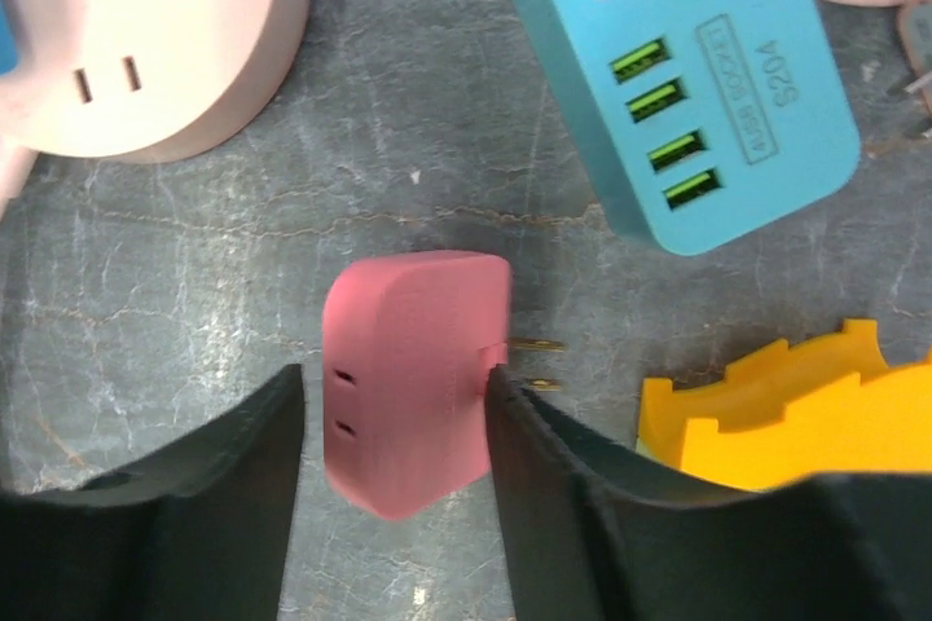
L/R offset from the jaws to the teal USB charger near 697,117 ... Right: 7 centimeters.
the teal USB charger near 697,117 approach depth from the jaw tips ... 3 centimeters.
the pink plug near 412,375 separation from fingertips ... 2 centimeters.
